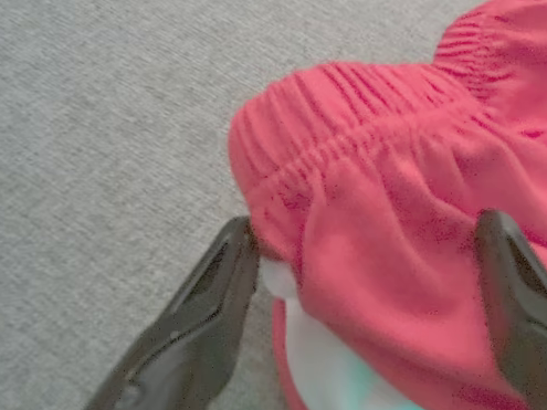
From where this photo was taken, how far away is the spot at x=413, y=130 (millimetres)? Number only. 105
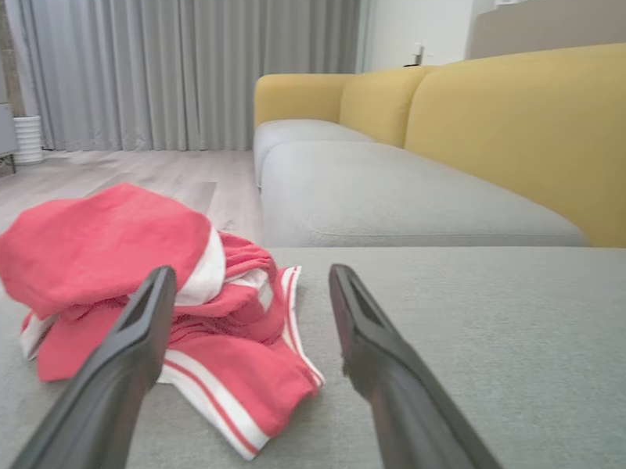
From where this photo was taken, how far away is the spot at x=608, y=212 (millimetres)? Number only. 780
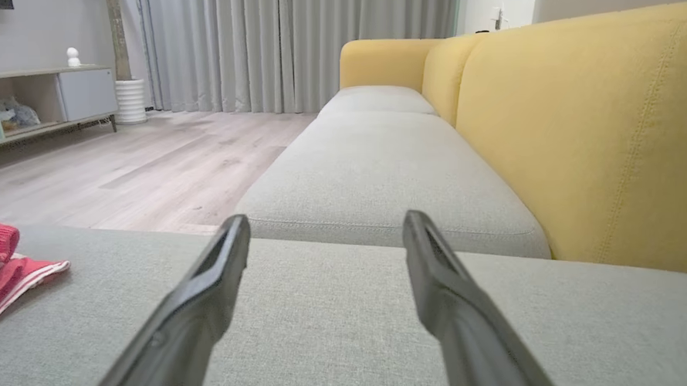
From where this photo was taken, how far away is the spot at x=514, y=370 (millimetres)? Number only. 63
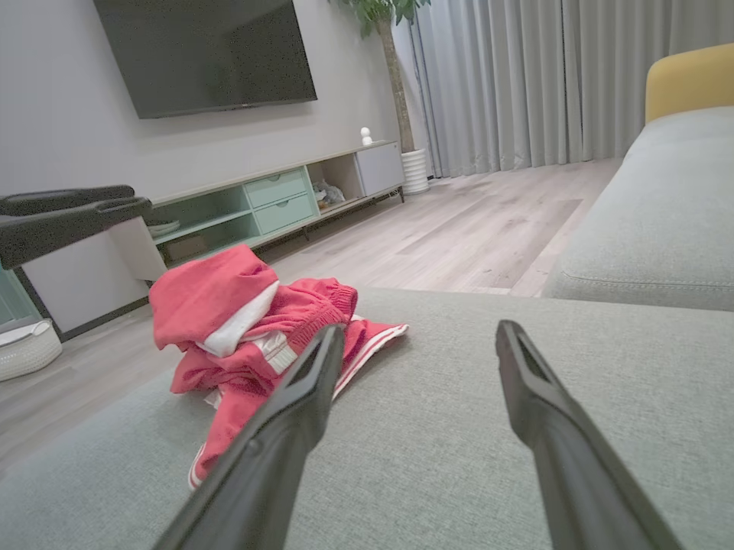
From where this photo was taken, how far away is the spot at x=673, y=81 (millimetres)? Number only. 2009
